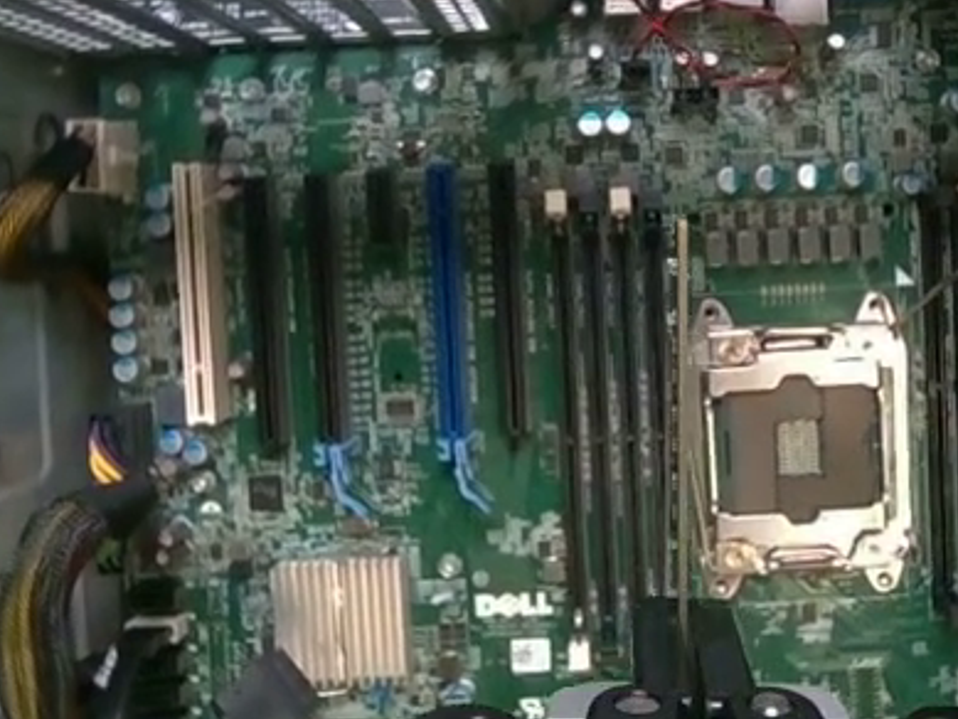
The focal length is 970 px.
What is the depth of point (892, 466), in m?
0.332
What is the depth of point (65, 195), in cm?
31.2
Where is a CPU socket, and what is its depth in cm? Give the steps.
Position in the image: (801, 402)
Edge pixels: (800, 328), (808, 569)
Span in the image = √((808 - 800)² + (569 - 328)²) = 241 px
Physical span ≈ 8.2 cm
Distance from the camera = focal length × physical span / span in the image = 970 × 8.2 / 241 = 33.0 cm
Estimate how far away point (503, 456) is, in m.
0.333
